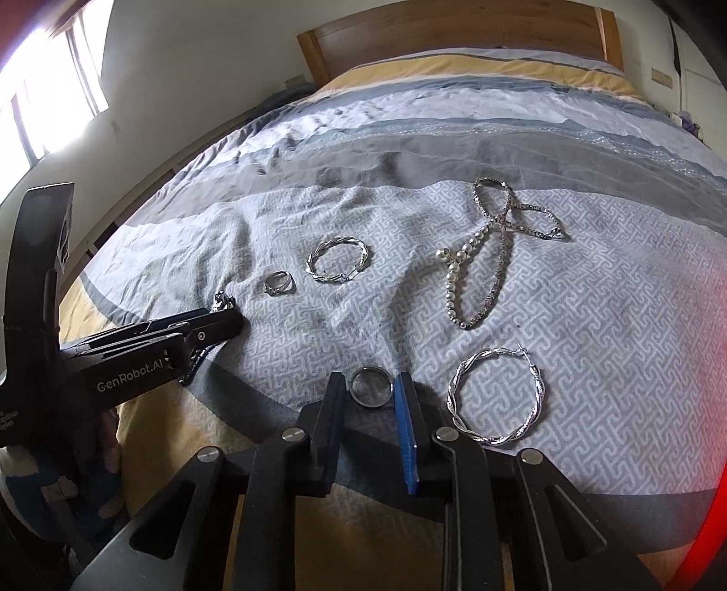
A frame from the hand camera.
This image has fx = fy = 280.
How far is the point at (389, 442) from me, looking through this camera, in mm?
It's 97 mm away.
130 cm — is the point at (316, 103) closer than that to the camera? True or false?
True
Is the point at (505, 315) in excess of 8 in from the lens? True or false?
False
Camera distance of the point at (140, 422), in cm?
It's about 12.3 cm away.
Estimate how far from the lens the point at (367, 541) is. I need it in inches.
Estimated at 2.9 in.
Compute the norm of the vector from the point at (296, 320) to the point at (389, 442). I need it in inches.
I get 3.2 in.
